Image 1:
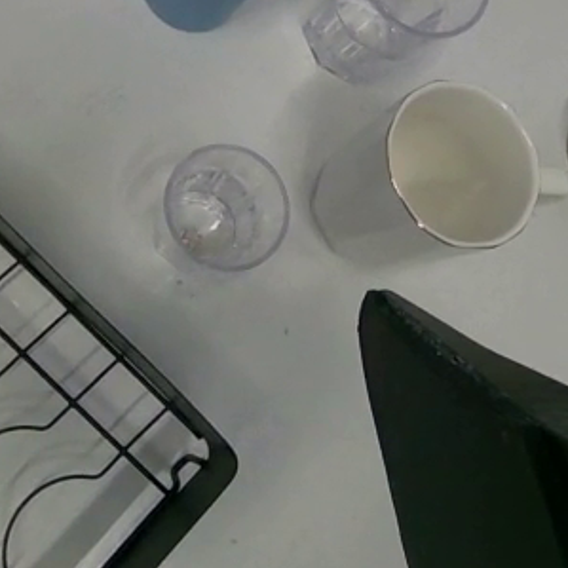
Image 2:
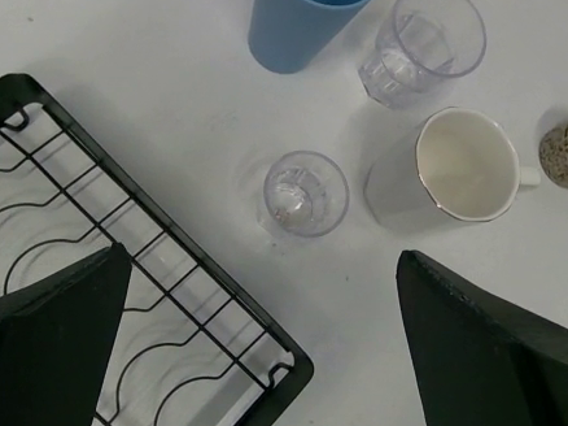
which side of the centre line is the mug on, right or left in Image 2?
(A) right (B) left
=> A
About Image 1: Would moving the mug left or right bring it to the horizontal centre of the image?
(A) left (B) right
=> A
